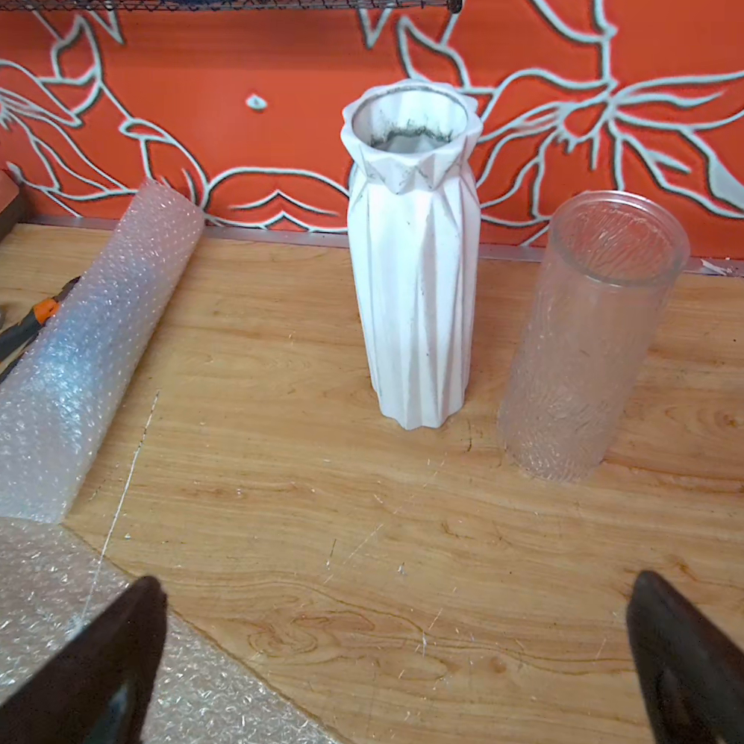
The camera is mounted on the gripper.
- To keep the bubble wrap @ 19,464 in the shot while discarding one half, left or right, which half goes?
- right
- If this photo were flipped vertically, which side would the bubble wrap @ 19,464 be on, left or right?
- left
